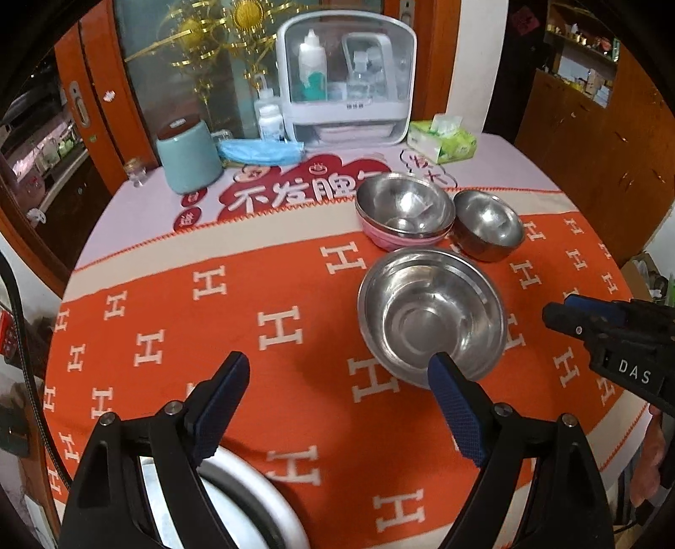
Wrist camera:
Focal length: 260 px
- what depth is the point at (x=257, y=97) at
Give it in millimetres.
- Approximately 461 millimetres.
- what depth is the point at (x=412, y=291) at
Give it in millimetres.
- Approximately 275 millimetres.
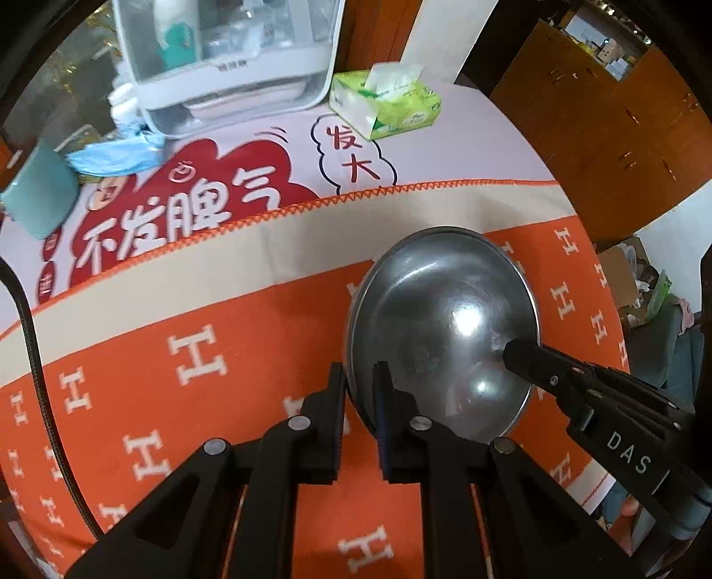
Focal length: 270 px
- what depth is the point at (x=240, y=422) at
Give it in millimetres.
- Approximately 198 millimetres.
- what depth is the point at (x=542, y=421) at
Give it in millimetres.
- Approximately 244 millimetres.
